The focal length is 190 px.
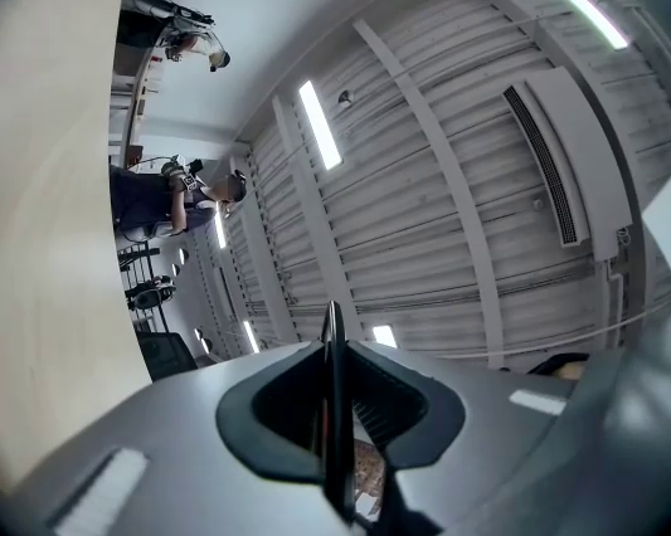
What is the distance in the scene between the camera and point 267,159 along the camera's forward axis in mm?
3199

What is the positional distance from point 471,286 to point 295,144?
9.909 feet

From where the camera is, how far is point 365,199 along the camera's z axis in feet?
7.516

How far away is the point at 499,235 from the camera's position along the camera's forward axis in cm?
153.4

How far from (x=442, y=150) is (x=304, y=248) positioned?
94.57 inches

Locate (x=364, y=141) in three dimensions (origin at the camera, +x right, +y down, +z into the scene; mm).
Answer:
(378, -1600, 2088)

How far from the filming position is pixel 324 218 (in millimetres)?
2647

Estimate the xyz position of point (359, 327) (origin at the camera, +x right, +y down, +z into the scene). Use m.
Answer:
(0.353, 0.887, 2.752)

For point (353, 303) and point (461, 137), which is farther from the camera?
point (353, 303)

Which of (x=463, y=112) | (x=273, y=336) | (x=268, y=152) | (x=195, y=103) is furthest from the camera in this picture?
(x=273, y=336)

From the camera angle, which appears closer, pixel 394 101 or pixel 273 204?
pixel 394 101

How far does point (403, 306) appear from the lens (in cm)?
234.0

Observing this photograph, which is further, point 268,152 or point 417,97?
point 268,152

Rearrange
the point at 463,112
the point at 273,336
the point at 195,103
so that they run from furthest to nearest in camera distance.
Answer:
the point at 273,336 → the point at 195,103 → the point at 463,112

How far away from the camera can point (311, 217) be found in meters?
2.522

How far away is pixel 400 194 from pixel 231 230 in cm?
427.3

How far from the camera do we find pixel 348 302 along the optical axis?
8.860 feet

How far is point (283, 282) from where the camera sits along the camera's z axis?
144.34 inches

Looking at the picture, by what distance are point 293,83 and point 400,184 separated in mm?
2499

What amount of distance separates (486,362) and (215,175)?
610.4cm

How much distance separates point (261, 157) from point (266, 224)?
1.387 meters

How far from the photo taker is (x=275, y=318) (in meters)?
3.550

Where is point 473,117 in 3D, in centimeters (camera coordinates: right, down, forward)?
(145.0, -151.3, 134.9)
